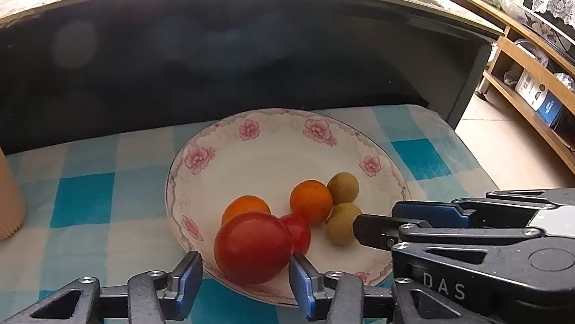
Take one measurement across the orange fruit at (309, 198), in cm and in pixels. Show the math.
True size ≈ 3.2 cm
Opposite edges: (293, 188), (330, 212)
Apparent size = √((330 − 293)² + (212 − 188)²) = 44 px
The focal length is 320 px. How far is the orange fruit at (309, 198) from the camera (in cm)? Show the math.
Depth = focal length × true size / apparent size = 320 × 3.2 / 44 = 23.3 cm
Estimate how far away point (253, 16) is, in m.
0.237
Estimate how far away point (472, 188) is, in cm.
27.4
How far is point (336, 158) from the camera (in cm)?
27.3
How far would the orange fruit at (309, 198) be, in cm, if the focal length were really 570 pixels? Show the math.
Depth = focal length × true size / apparent size = 570 × 3.2 / 44 = 41.5 cm
